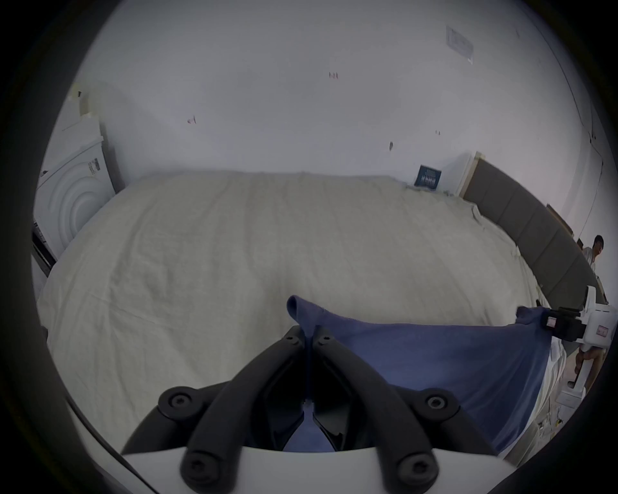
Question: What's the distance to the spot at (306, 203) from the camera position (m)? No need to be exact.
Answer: around 0.57 meters

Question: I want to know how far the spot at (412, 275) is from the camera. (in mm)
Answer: around 383 millimeters

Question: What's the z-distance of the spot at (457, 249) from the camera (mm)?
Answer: around 473 millimeters

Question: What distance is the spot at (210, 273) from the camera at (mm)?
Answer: around 329 millimeters

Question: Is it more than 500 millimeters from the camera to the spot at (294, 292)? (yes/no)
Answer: no

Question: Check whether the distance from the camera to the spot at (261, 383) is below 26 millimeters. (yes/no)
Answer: no

